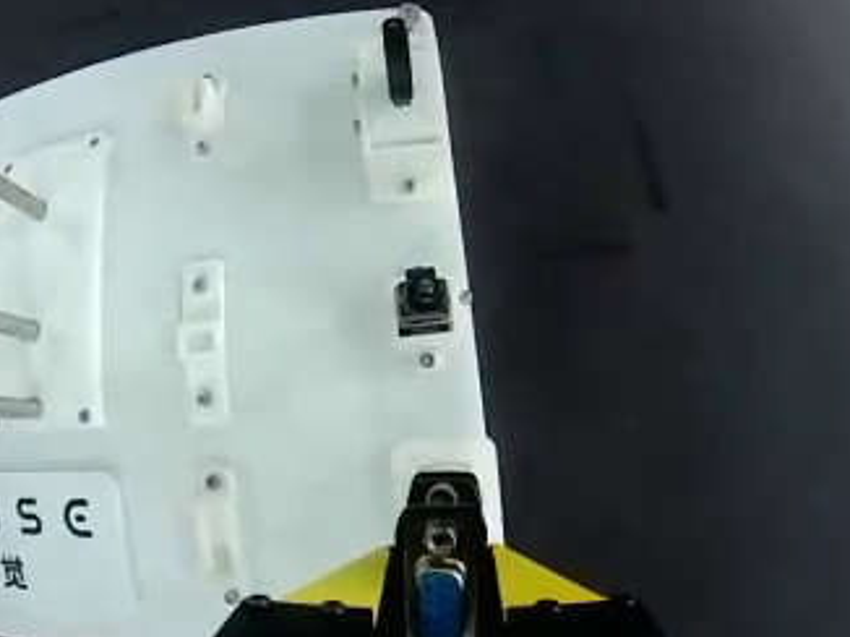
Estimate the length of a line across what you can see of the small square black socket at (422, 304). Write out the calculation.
Physical size ≈ 2.0 cm
Endpoints: (420, 266), (425, 331)
Size in the image = √((425 − 420)² + (331 − 266)²) = 65 px
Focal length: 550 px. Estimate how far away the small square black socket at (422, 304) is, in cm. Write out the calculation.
Depth = focal length × physical size ÷ size in the image = 550 × 2.0 ÷ 65 = 16.9 cm
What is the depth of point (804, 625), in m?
0.200
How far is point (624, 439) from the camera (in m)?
0.199
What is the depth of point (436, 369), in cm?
18.6
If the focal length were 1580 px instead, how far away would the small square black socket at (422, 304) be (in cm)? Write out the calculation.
Depth = focal length × physical size ÷ size in the image = 1580 × 2.0 ÷ 65 = 48.6 cm
